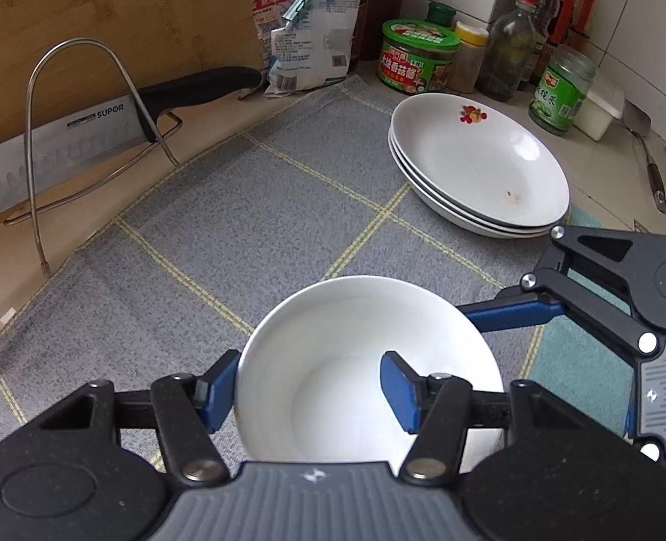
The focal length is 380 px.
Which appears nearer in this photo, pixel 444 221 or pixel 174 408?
pixel 174 408

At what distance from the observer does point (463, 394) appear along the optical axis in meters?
0.10

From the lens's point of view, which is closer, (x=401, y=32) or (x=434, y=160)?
(x=434, y=160)

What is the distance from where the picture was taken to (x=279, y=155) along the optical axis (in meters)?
0.34

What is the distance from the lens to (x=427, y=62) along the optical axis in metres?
0.41

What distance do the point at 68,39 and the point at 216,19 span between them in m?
0.14

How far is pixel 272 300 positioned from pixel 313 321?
8.6 centimetres

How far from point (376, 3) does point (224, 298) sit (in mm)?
438

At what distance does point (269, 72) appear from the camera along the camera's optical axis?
38.7 cm

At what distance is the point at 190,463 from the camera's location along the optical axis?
0.194 ft

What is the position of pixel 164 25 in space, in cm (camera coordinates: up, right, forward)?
(19.9, -13.4, 24.0)

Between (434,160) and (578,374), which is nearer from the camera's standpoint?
(578,374)

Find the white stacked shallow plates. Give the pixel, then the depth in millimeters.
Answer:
(482, 171), 341 millimeters

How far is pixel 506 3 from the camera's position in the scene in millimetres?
424

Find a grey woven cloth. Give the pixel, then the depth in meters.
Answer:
(268, 211), 0.294 meters

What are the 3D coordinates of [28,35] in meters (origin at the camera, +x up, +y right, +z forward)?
(0.157, -0.200, 0.154)

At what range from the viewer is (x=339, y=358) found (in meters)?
0.17

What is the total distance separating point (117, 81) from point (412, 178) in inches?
9.47

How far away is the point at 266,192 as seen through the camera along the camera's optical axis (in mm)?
306
